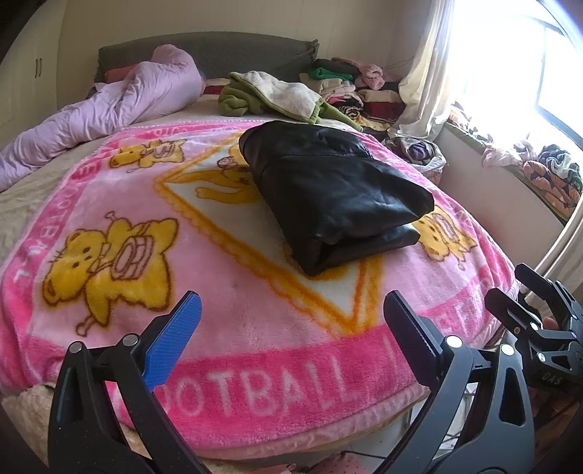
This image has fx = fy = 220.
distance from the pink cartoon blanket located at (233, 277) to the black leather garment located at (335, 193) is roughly 5.9 in
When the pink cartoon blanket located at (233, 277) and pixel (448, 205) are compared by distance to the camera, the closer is the pink cartoon blanket located at (233, 277).
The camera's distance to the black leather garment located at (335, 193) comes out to 10.1 in.
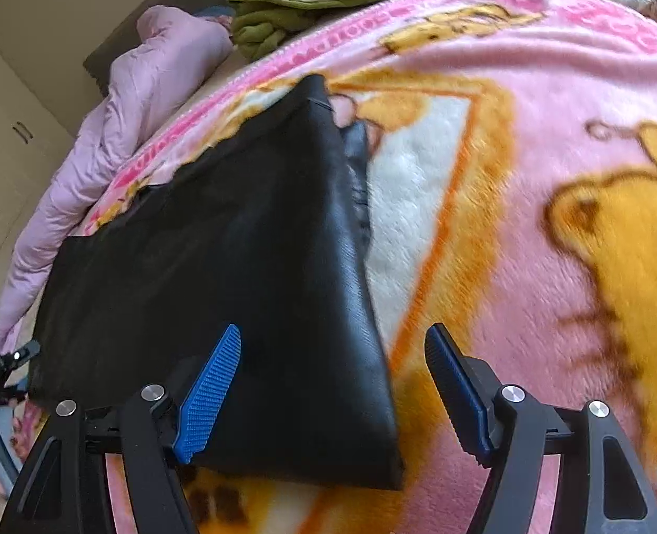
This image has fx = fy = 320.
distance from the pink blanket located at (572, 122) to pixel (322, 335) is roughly 7.5 in
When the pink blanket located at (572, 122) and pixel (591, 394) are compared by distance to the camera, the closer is pixel (591, 394).
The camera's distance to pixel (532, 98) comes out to 6.7 in.
